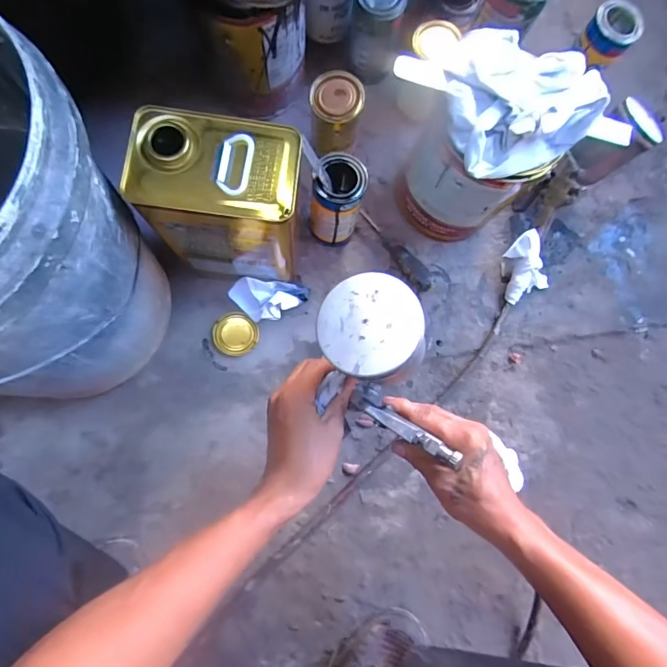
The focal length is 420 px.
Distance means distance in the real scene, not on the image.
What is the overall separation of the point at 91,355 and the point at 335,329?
1.005ft

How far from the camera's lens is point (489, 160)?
46.7 centimetres

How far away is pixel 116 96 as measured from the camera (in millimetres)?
693

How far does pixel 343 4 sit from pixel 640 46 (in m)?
0.53

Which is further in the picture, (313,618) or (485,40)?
(313,618)

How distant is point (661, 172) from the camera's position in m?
0.73

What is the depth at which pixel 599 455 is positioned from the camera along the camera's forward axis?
2.199 ft

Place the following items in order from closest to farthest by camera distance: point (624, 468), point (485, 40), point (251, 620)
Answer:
point (485, 40) < point (251, 620) < point (624, 468)

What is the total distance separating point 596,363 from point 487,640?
0.45m

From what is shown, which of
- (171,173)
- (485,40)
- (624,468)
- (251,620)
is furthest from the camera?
(624,468)

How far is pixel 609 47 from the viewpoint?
615 millimetres

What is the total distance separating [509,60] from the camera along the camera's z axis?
466 millimetres

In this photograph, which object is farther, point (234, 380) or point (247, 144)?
point (234, 380)

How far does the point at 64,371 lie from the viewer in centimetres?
45.1

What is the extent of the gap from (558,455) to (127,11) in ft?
3.20

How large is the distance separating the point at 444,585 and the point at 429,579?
0.075 ft

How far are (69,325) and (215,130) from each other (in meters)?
0.23

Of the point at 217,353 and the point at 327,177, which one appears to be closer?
the point at 327,177

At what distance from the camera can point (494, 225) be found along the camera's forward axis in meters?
0.70

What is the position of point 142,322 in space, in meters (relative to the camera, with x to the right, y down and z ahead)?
(-0.243, -0.014, 0.535)

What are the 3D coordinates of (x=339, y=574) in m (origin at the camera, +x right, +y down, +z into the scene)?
(0.009, 0.356, 0.621)

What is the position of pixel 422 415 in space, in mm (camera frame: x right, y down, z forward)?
(86, 79, 407)

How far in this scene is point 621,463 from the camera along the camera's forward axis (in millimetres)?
670
